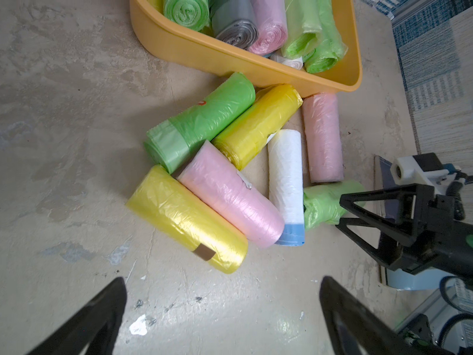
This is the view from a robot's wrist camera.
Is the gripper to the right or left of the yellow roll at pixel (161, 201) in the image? right
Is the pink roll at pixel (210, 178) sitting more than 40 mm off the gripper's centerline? no
